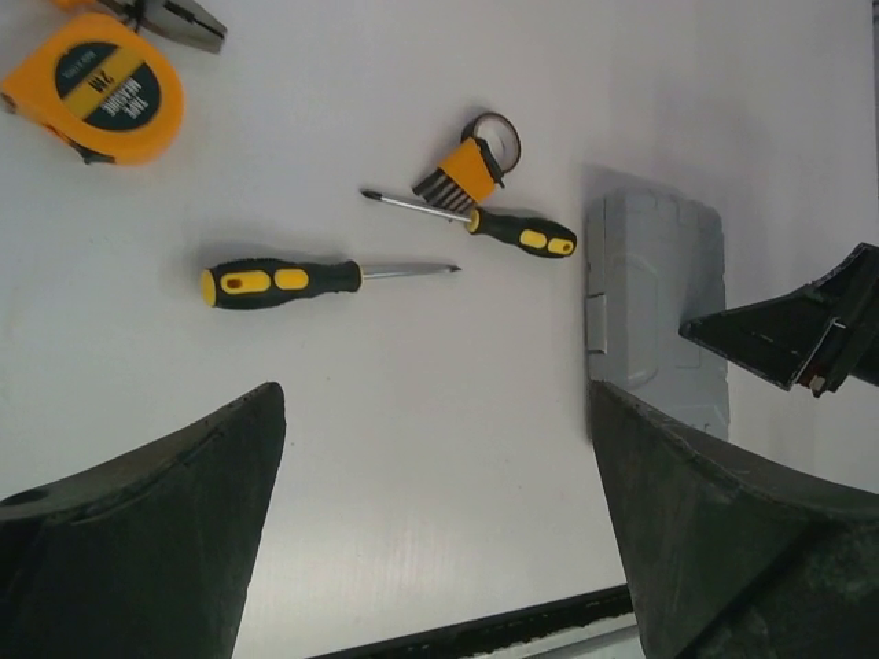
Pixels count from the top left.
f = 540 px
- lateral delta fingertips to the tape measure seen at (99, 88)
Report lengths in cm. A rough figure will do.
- left: 15 cm
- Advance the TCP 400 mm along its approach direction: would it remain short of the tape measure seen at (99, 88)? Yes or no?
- no
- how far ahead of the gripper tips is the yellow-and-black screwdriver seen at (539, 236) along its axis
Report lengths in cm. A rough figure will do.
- 20 cm
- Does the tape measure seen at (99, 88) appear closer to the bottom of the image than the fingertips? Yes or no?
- no
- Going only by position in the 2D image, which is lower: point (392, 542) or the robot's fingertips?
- point (392, 542)
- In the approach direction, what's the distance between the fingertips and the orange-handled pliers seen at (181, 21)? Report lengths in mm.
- 200 mm
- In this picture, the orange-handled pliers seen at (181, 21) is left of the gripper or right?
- left
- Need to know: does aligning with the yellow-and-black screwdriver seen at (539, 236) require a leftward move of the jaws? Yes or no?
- no
